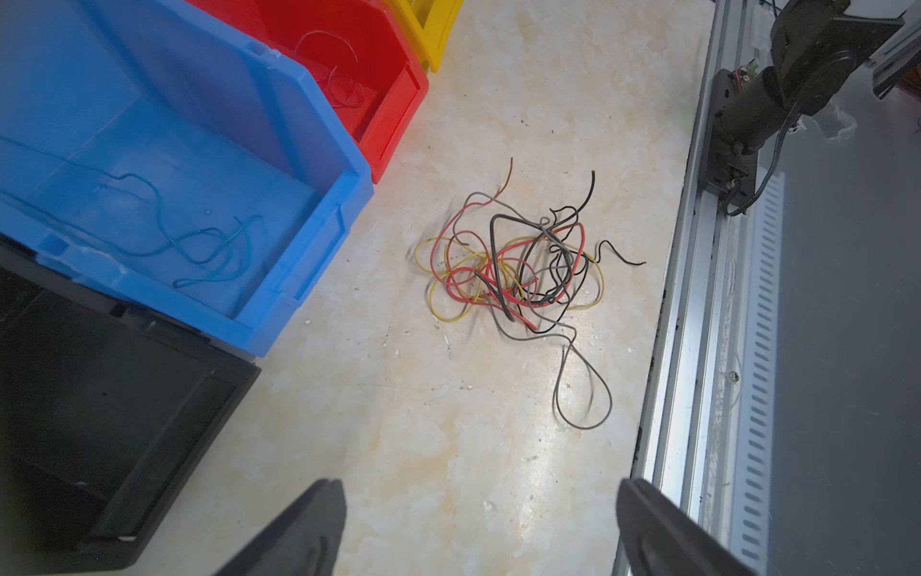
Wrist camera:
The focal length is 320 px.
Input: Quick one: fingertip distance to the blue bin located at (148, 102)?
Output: 15.6 inches.
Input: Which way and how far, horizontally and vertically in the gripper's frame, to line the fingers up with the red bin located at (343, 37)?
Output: 4.5 inches to the left; 6.2 inches up.
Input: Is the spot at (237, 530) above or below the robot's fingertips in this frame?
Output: Below.
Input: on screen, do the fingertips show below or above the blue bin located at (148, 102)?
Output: Below.
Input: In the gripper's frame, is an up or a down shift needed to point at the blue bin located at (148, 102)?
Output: Up.
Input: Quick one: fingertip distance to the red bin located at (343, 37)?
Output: 14.0 inches.
